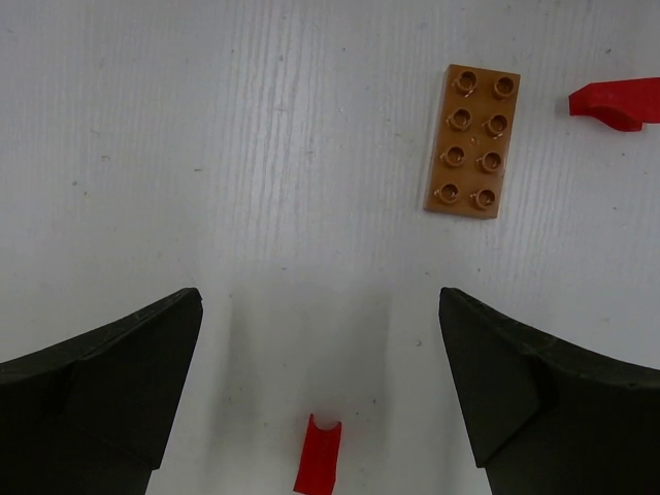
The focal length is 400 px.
* **camera range to the red wedge seen at (618, 103):** 16.8 cm
* **the small red curved lego seen at (318, 467) camera depth:** 16.9 cm
* **closer: the spot at pixel (496, 151) or the spot at pixel (446, 295):** the spot at pixel (446, 295)
